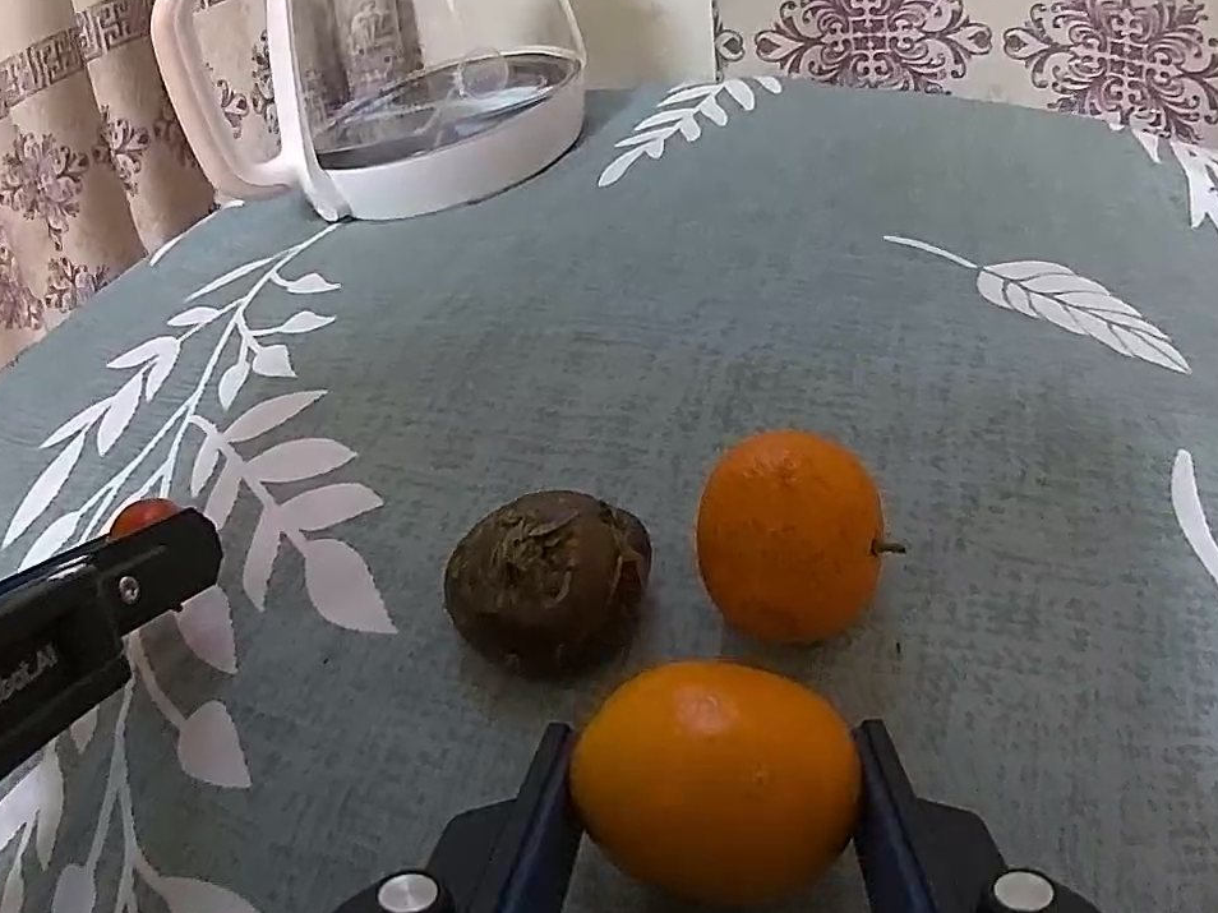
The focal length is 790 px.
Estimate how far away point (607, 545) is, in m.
0.150
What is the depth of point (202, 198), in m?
0.573
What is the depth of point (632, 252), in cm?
26.2
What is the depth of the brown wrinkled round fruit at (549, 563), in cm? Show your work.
True size ≈ 3.8 cm
Endpoints: (523, 674), (567, 489)
Apparent size = sqrt((567 - 523)^2 + (674 - 489)^2) = 190 px
Depth = focal length * true size / apparent size = 790 * 3.8 / 190 = 15.8 cm
